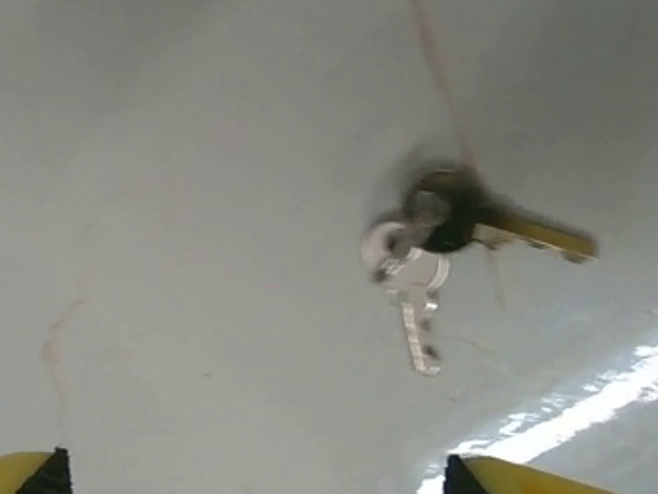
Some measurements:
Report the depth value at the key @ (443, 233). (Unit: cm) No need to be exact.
13
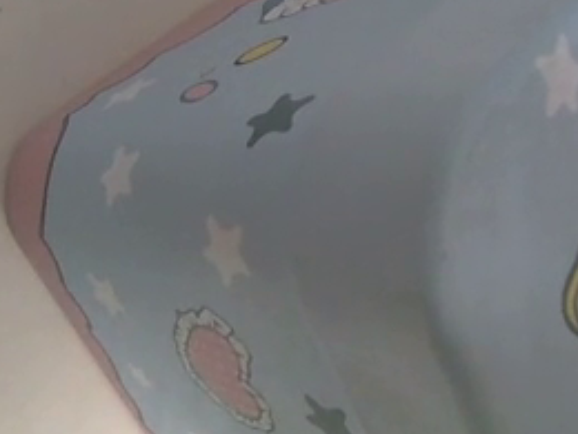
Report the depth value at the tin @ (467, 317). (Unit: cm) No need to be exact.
6
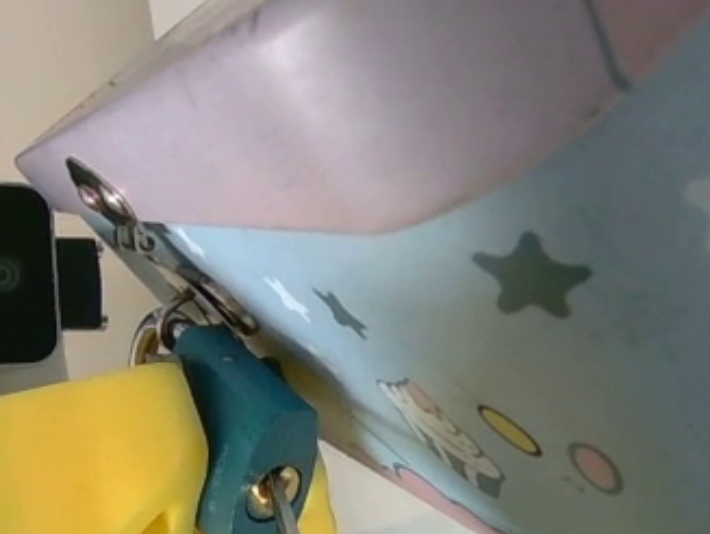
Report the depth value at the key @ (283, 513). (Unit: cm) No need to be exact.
11
